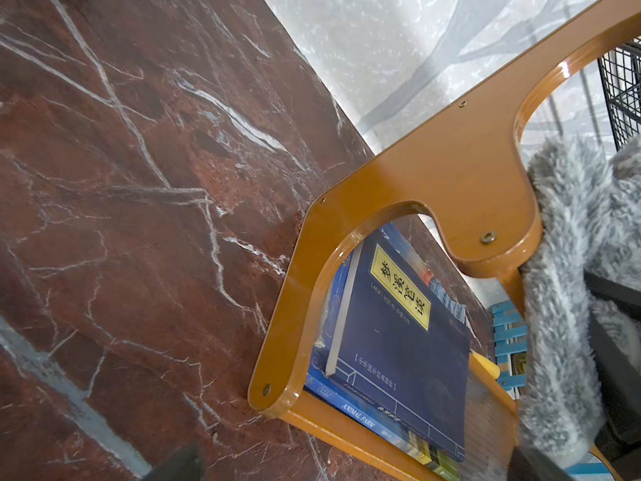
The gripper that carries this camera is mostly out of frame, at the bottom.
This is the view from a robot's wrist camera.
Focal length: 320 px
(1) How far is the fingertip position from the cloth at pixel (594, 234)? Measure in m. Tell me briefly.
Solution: Around 0.145 m to the cloth at pixel (594, 234).
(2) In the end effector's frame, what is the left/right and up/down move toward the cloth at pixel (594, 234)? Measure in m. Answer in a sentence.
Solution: It's 0.113 m to the right and 0.038 m up.
